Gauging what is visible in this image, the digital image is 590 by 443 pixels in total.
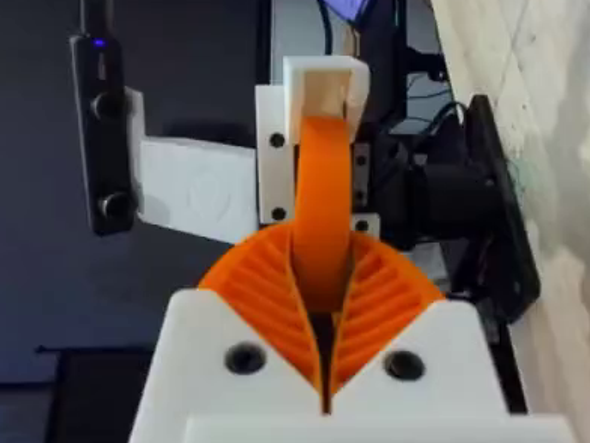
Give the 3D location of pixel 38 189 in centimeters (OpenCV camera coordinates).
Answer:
(-90.3, -11.5, 196.9)

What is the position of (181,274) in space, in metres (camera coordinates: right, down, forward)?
(-0.386, 0.181, 1.897)

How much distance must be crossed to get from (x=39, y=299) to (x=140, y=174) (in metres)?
1.71

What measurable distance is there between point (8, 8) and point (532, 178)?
2.34m

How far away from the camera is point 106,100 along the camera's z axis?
34.0 centimetres

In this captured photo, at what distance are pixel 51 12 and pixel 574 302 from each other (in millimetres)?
2320

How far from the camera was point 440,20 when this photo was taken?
595mm

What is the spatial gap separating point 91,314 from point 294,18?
53.72 inches

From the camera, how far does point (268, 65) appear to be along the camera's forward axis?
85.46 inches

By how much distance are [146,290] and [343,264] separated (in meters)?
1.82

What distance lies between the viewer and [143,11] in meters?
2.22

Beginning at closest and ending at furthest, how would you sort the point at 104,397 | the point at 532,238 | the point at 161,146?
the point at 161,146 < the point at 532,238 < the point at 104,397

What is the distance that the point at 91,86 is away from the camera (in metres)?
0.34

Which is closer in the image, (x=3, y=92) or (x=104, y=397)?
(x=104, y=397)

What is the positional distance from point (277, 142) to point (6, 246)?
1.89 m

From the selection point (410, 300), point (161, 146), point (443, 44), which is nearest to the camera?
point (410, 300)

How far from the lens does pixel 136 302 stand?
1.87 metres

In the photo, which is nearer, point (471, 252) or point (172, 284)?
point (471, 252)

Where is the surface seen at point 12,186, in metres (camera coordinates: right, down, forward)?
(-0.992, -0.126, 1.969)

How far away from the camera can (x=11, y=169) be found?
1987 millimetres

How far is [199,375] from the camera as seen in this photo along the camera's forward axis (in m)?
0.11

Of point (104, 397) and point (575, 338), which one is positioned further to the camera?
point (104, 397)

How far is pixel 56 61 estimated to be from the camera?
2.11 metres
